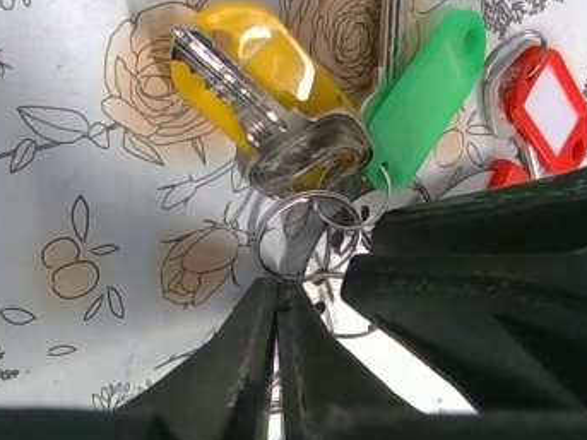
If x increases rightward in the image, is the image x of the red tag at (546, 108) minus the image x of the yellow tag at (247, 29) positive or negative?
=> positive
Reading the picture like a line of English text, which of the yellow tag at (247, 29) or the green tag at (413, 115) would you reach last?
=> the green tag
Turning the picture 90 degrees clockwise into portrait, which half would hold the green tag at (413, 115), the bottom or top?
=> bottom
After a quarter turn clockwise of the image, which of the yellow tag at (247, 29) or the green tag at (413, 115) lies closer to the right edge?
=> the yellow tag
